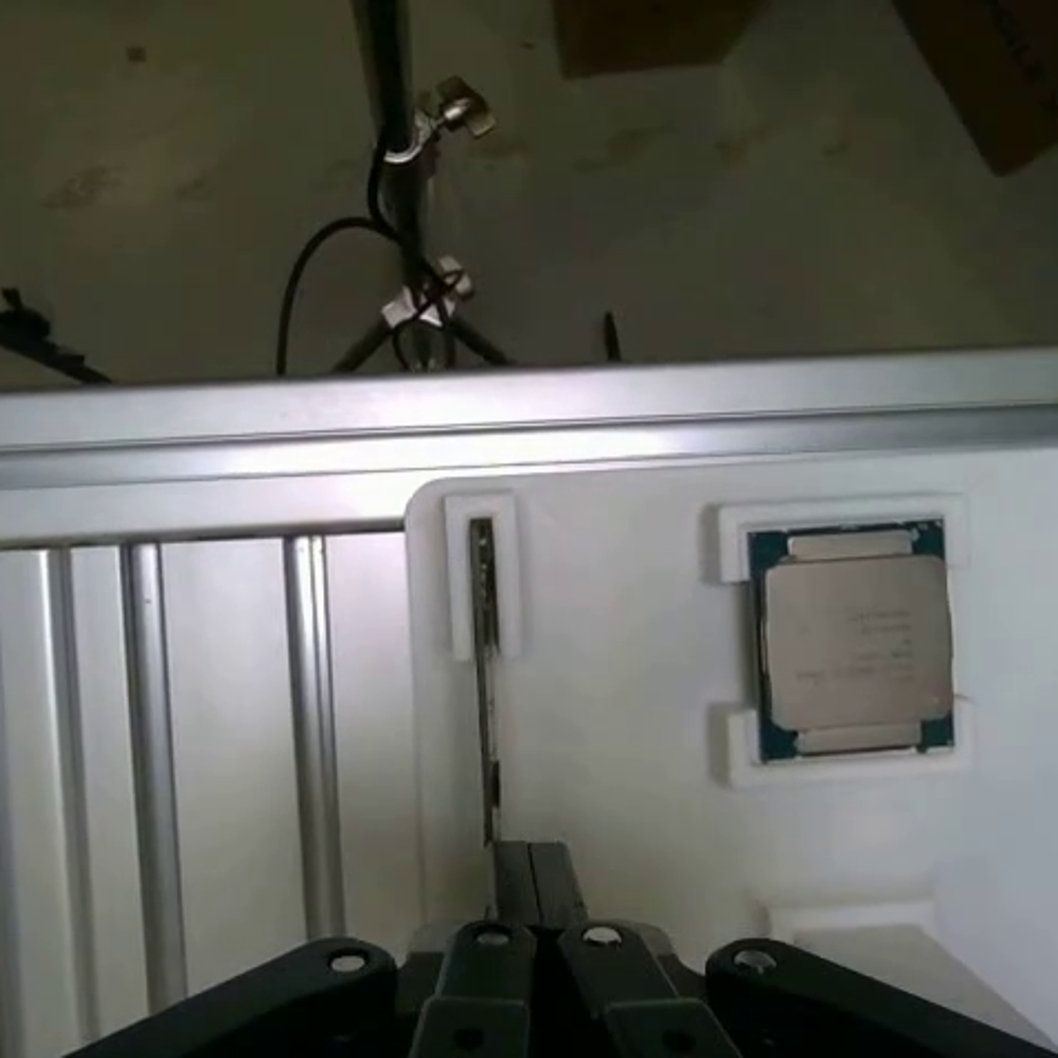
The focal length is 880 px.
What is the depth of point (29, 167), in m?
1.044
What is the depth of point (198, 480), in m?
0.211
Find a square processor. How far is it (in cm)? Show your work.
Position in the image: (852, 599)
Edge pixels: (846, 528), (860, 749)
Apparent size = sqrt((860 - 846)^2 + (749 - 528)^2) = 221 px
Actual size: about 5.1 cm
Depth = focal length * actual size / apparent size = 880 * 5.1 / 221 = 20.3 cm
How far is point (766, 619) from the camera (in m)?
0.196
